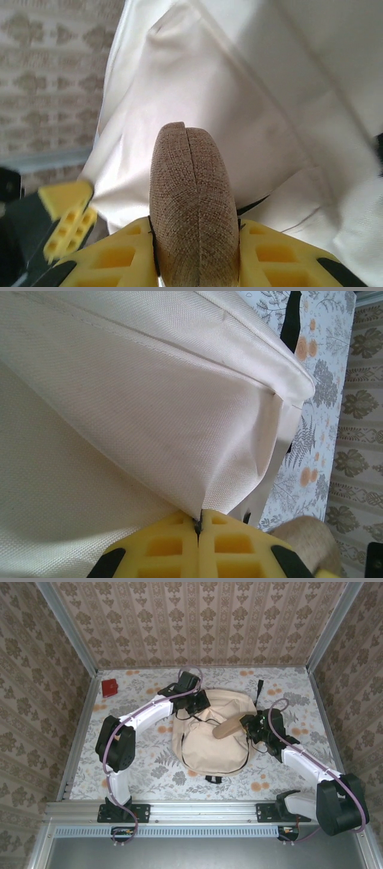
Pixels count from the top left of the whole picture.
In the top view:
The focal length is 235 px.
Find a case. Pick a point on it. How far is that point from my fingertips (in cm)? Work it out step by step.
Where the fingertips would meet: pixel (196, 232), depth ≈ 9.3 cm
Case: pixel (191, 191), depth ≈ 7.2 cm
Forward = object depth - fingertip depth = 7.2 - 9.3 = -2.1 cm
Right of the fingertips ≈ -0.2 cm
Down from the fingertips ≈ -2.1 cm
Straight-line distance = √(forward² + right² + down²) = √((-2.1)² + (-0.2)² + (-2.1)²) = 3.0 cm
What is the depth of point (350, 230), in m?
0.12
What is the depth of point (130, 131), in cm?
19.2
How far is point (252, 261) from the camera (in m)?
0.06
